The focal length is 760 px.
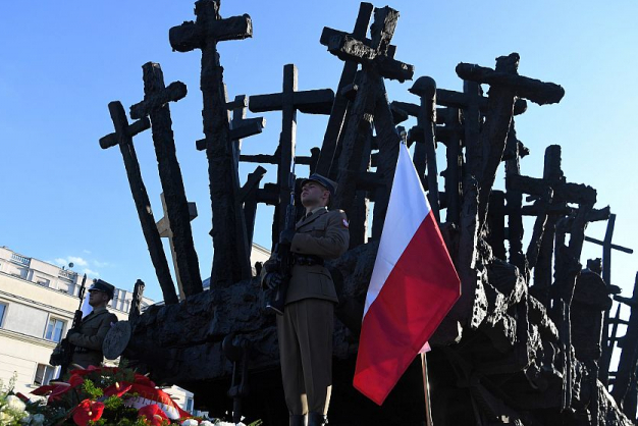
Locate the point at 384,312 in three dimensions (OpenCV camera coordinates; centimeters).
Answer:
(54, 81, 617)

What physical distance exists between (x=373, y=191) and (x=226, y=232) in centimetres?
211

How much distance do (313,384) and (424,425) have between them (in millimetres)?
3425

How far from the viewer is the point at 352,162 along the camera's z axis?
8.35 metres

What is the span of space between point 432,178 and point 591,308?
5624 millimetres

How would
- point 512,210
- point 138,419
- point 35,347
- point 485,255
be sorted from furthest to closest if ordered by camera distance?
point 35,347
point 512,210
point 485,255
point 138,419

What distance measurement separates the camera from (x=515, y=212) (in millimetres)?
10645

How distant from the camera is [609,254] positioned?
15.8 m

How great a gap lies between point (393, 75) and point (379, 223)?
5.93ft

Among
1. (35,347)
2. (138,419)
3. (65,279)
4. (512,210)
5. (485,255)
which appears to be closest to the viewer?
(138,419)

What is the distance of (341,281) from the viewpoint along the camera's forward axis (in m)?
7.11

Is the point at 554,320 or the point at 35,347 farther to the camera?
the point at 35,347

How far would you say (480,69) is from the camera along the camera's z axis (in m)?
8.00

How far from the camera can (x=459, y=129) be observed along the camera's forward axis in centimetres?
1029

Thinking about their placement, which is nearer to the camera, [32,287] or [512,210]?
[512,210]

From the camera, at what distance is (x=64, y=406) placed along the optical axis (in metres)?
4.71

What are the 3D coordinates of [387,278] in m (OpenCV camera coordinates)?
(0.57, 0.54, 6.23)

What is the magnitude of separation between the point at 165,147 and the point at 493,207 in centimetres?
454

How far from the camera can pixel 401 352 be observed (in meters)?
6.02

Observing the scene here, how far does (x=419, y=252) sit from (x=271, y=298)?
139 centimetres

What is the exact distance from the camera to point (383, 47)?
28.0ft

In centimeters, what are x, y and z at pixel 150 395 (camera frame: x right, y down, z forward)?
(-110, 119, 491)

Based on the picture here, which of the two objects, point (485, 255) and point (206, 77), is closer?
point (485, 255)
